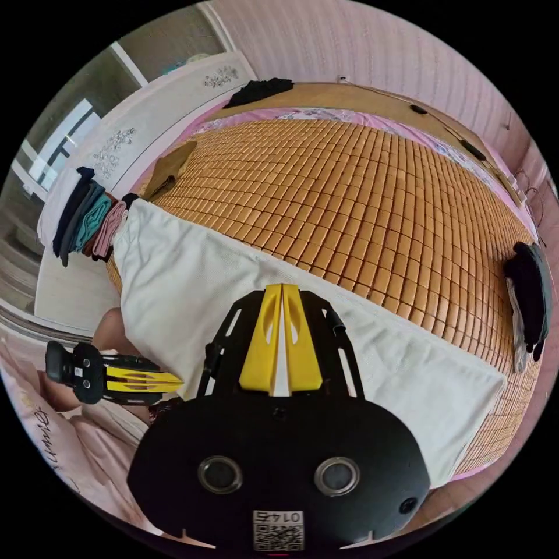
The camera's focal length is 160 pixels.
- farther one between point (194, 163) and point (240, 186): point (194, 163)
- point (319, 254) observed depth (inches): 11.0
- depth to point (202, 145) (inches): 22.2
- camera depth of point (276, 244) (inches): 12.1
